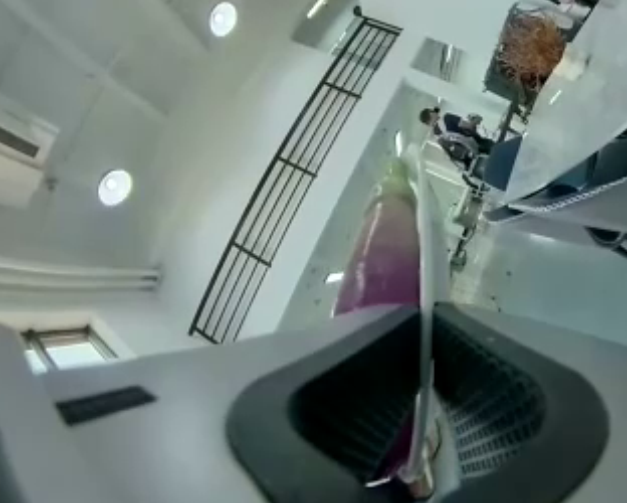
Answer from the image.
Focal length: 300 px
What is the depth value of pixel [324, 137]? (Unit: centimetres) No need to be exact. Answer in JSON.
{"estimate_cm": 488}
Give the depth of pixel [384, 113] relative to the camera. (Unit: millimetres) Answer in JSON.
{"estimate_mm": 4506}
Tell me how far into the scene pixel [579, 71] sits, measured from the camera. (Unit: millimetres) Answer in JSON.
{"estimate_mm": 529}
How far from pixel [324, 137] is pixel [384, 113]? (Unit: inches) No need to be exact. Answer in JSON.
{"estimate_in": 43}
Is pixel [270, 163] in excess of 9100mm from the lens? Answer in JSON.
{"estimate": false}
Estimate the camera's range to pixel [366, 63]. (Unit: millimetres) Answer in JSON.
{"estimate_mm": 4700}
